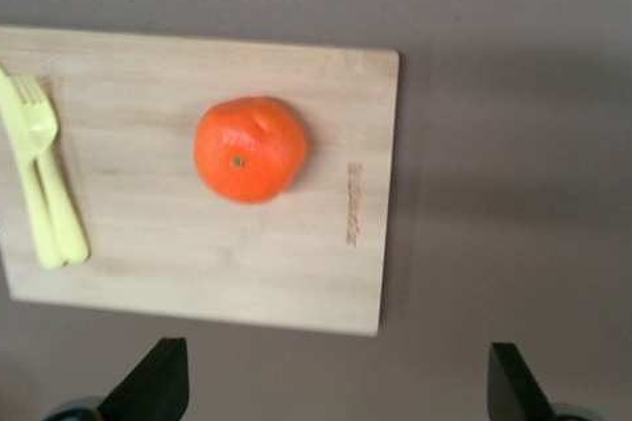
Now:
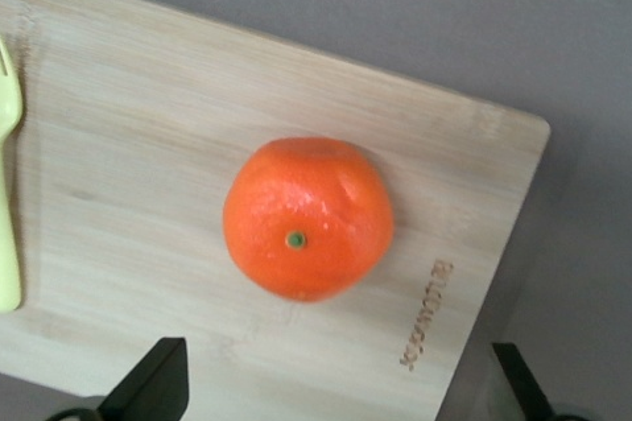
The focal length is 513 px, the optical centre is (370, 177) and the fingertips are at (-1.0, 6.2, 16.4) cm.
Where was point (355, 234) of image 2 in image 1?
[272, 150]
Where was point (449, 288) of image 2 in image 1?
[363, 182]
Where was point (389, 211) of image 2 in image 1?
[301, 135]
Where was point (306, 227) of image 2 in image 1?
[240, 152]
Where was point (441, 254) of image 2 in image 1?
[351, 159]
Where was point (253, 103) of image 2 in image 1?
[201, 85]
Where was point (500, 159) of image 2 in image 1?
[371, 84]
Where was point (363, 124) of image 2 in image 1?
[275, 82]
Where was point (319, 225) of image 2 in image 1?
[247, 149]
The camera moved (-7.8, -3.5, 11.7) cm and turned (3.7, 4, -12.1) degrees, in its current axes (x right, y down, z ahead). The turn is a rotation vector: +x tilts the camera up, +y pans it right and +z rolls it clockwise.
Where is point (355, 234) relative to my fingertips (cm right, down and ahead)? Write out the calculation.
Same point in image 1: (272, 150)
Lens distortion: small
Without the rotation = (272, 150) rotated by (-3.7, -4, 12.1) degrees = (239, 159)
Disparity in x = 239 − 355 = -116 px
Pixels from centre = 239 − 370 = -131 px
Depth = (focal length × move right − pixels from centre × move ahead) / disparity = (513 × (-7.8) − (-131) × 11.7) / (-116) = (-4001.4 − (-1532.7)) / (-116) = -2468.7 / (-116) = 21.3 cm
Right of the camera = (x − centre x) × depth / focal length = (355 − 370) × 21.3 / 513 = -0.6 cm
Down from the camera = (y − centre y) × depth / focal length = (234 − 177) × 21.3 / 513 = 2.4 cm
Offset = (right, down, depth) − fingertips = (-0.6, 2.4, 21.3) − (-1.0, 6.2, 16.4) = (0.4, -3.8, 4.9) cm
Between the fingers? no
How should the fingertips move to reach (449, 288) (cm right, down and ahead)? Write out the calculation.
Same point in image 1: (363, 182)
Lens distortion: small
Without the rotation = (363, 182) rotated by (-3.7, -4, 12.1) degrees = (323, 210)
Disparity in x = 323 − 449 = -126 px
Pixels from centre = 323 − 370 = -47 px
Depth = (focal length × move right − pixels from centre × move ahead) / disparity = (513 × (-7.8) − (-47) × 11.7) / (-126) = (-4001.4 − (-549.9)) / (-126) = -3451.5 / (-126) = 27.4 cm
Right of the camera = (x − centre x) × depth / focal length = (449 − 370) × 27.4 / 513 = 4.2 cm
Down from the camera = (y − centre y) × depth / focal length = (288 − 177) × 27.4 / 513 = 5.9 cm
Offset = (right, down, depth) − fingertips = (4.2, 5.9, 27.4) − (-1.0, 6.2, 16.4) = (5.2, -0.3, 11.0) cm
Between the fingers? no
